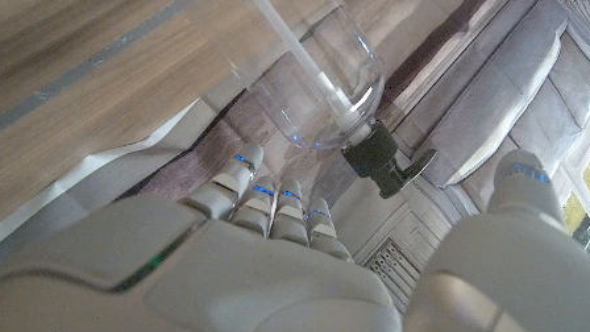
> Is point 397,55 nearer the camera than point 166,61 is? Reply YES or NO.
NO.
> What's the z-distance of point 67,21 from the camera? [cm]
The camera is 19.3 centimeters from point 67,21.
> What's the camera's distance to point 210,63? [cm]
Close to 41.2 centimeters.
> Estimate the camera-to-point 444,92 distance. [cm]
It's 51.8 centimeters away.
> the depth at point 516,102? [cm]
Close to 53.2 centimeters.
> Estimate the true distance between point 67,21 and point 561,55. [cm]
86.3 centimeters or so.
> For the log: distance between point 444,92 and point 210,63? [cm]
Roughly 40.8 centimeters in a straight line.
